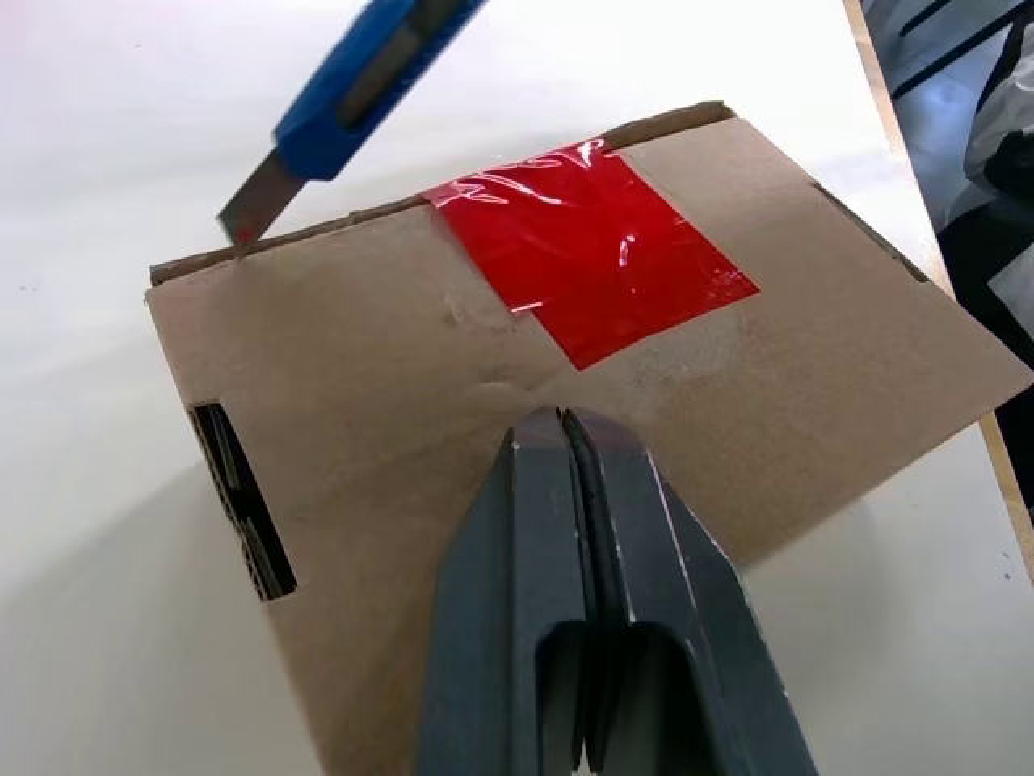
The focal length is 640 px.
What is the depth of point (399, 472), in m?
0.095
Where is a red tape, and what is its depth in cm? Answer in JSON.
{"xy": [575, 243], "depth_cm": 12.4}
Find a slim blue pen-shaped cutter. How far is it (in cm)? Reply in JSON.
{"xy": [396, 36], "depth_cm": 9.1}
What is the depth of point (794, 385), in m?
0.111
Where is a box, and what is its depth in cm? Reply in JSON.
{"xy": [353, 367], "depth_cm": 10.3}
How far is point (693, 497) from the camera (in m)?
0.096
